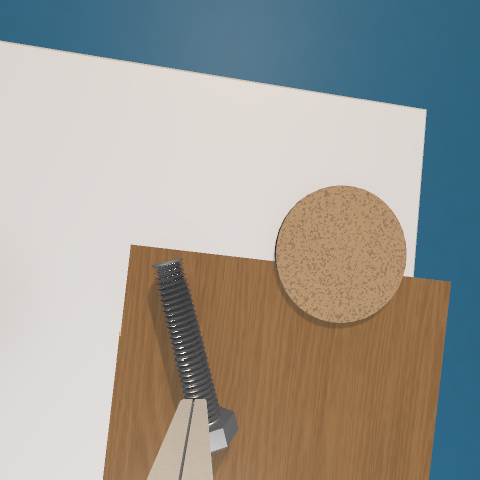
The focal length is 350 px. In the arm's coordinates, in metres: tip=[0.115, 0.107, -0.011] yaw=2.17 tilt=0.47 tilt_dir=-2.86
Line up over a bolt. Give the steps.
Bolt: pixel (192, 351)
Where the gripper would land: (192, 346)
Error right in the picture ≈ 0.000 m
Error up in the picture ≈ -0.004 m
Picture right, in the arm's axes = (cos(yaw), sin(yaw)) = (cos(2.17), sin(2.17)) = (-0.564, 0.826)
Picture up, in the arm's axes = (-sin(yaw), cos(yaw)) = (-0.826, -0.564)
Move = error right · picture right + error up · picture up = 0.000 · (-0.564, 0.826) + (-0.004) · (-0.826, -0.564) = (0.003, 0.002) m
Goal = tip + move = (0.115, 0.107) + (0.003, 0.002) = (0.118, 0.109) m
Distance to move = √(0.003² + 0.002²) = 0.004 m
Lined up to begin with (within 0.02 m)? 0.004 < 0.02, so yes
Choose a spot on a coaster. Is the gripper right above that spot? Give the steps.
Coaster: pixel (340, 254)
Where the gripper would land: (192, 346)
Error right in the picture ≈ 0.102 m
Error up in the picture ≈ 0.054 m
Picture right, in the arm's axes = (cos(yaw), sin(yaw)) = (cos(2.17), sin(2.17)) = (-0.564, 0.826)
Picture up, in the arm's axes = (-sin(yaw), cos(yaw)) = (-0.826, -0.564)
Move = error right · picture right + error up · picture up = 0.102 · (-0.564, 0.826) + 0.054 · (-0.826, -0.564) = (-0.102, 0.054) m
Goal = tip + move = (0.115, 0.107) + (-0.102, 0.054) = (0.013, 0.161) m
Distance to move = √((-0.102)² + 0.054²) = 0.115 m
Lined up (within 0.02 m)? 0.115 ≥ 0.02, so no
